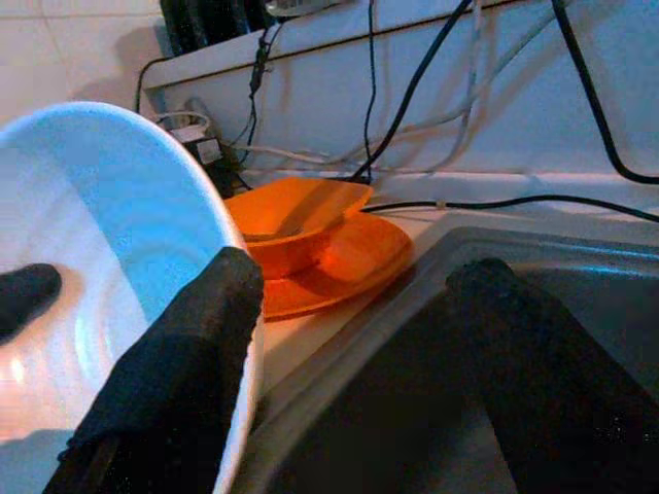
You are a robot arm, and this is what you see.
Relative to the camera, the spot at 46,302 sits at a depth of 19.2 centimeters.
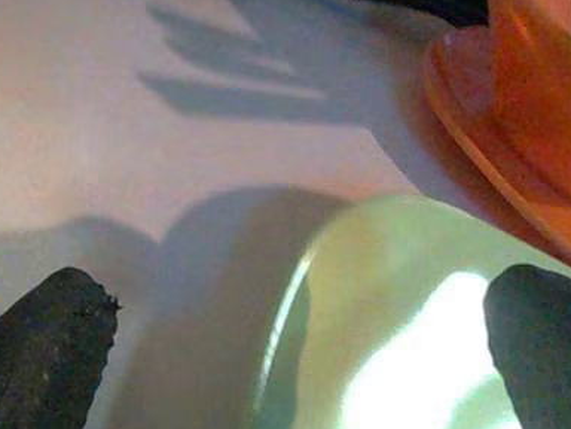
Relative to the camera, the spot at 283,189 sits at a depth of 18.3 centimeters.
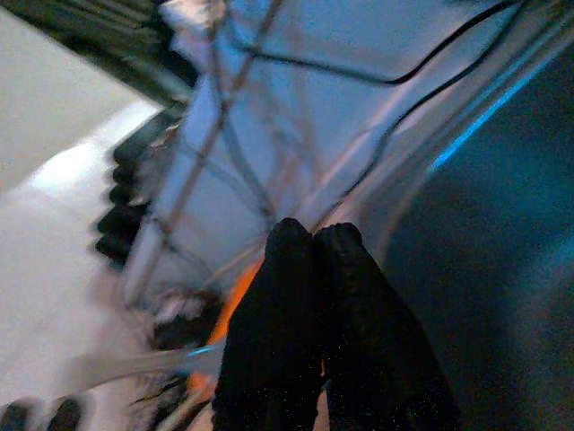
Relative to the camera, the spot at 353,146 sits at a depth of 44.5 centimeters.
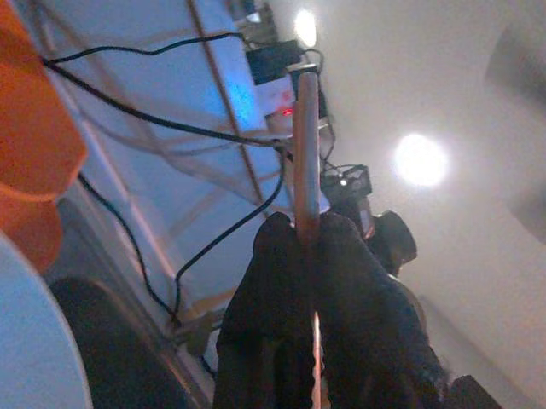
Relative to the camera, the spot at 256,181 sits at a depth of 46.8 centimeters.
